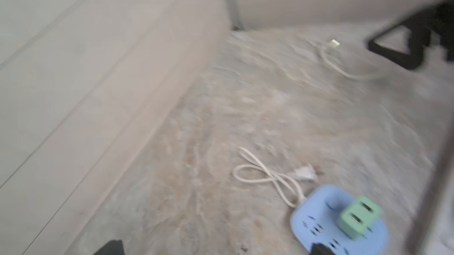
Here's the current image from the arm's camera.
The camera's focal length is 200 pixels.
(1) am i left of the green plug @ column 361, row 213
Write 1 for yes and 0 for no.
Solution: 1
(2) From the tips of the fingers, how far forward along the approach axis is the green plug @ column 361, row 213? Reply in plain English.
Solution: About 134 millimeters, forward only.
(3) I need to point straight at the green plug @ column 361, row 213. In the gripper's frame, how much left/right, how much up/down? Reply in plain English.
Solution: The gripper should go 201 millimeters right and 121 millimeters down.
